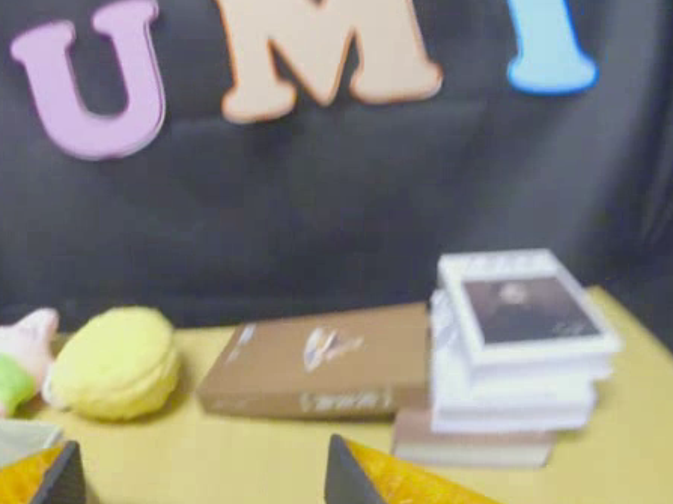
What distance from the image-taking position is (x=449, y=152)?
2.763 ft

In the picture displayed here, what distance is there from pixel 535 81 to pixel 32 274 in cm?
110.7

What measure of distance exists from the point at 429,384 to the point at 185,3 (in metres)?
0.79

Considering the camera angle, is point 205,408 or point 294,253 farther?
point 294,253

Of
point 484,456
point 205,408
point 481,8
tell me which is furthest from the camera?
point 481,8

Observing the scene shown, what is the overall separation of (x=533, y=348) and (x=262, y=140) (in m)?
0.60

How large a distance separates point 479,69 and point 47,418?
921mm

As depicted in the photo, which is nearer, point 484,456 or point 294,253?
point 484,456

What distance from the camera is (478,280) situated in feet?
2.16

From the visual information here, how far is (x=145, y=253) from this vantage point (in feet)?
3.04

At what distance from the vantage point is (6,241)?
0.90 meters

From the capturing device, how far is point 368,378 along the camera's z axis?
522mm

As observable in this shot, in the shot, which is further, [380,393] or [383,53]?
[383,53]

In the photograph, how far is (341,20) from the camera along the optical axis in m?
0.76

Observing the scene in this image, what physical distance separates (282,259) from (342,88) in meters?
0.38

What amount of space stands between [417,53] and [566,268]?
0.52 meters

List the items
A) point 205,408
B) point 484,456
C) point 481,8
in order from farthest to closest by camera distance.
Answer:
point 481,8 > point 205,408 > point 484,456

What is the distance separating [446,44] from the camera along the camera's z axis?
77.7 centimetres

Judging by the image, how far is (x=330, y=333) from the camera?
25.36 inches

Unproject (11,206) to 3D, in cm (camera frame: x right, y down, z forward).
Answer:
(-67.7, -11.7, 87.6)

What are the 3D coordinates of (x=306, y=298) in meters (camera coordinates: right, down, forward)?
(-0.056, 0.102, 0.948)

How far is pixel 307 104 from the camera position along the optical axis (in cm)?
82.1

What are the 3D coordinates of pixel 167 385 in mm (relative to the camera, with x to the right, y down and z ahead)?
(-202, 191, 563)
